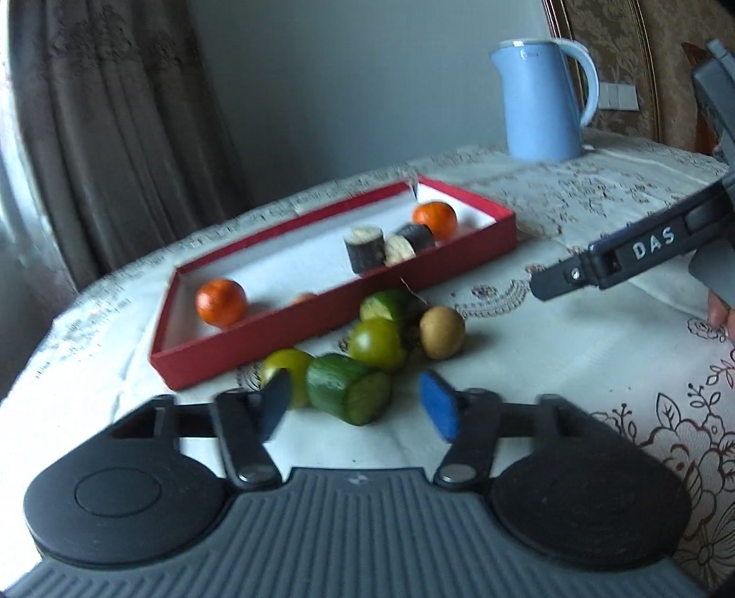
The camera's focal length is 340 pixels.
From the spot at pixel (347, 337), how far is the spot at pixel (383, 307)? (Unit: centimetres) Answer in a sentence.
The straight-line distance between the spot at pixel (347, 337) and the spot at pixel (383, 307) is 3.9 centimetres.

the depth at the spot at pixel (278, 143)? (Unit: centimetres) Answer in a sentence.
In this image, the depth of the spot at pixel (278, 143) is roughly 118.3 centimetres.

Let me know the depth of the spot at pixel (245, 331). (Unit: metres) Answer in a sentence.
From the lens, the spot at pixel (245, 331) is about 0.219 metres away.

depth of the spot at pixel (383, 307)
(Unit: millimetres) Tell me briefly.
The depth of the spot at pixel (383, 307) is 213 millimetres.

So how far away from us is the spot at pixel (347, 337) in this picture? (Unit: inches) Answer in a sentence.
Looking through the camera, the spot at pixel (347, 337) is about 9.3 inches away.

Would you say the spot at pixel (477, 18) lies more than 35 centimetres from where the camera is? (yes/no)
yes

